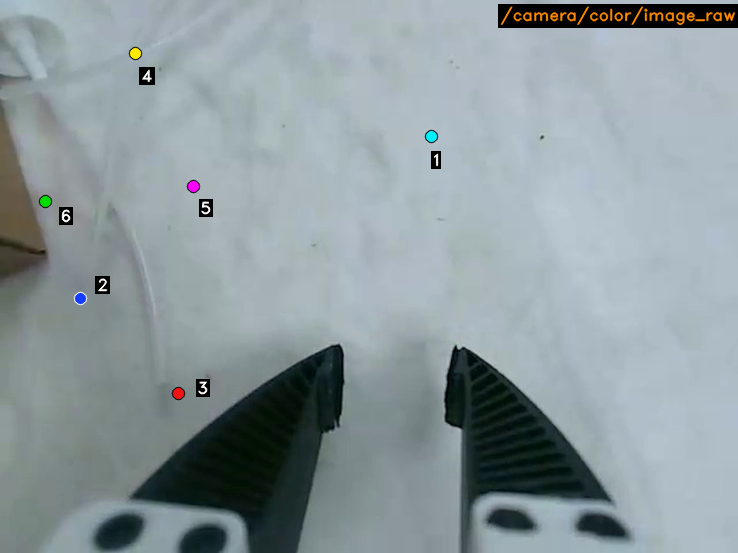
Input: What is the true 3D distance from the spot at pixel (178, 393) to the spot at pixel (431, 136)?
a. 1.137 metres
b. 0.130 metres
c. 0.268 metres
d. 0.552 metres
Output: b
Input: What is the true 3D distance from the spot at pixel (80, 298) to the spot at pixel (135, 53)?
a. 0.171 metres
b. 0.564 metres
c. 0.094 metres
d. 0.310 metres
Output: c
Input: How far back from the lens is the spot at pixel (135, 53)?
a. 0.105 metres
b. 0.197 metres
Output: b
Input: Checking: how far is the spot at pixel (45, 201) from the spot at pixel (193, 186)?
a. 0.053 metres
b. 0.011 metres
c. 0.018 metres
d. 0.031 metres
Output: a
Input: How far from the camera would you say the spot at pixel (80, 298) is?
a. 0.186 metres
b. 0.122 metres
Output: a
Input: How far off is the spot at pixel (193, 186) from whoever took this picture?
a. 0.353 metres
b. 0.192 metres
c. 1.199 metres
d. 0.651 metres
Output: b
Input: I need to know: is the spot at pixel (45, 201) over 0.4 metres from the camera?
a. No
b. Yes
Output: a
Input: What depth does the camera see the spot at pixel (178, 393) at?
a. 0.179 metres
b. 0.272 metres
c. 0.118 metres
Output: a
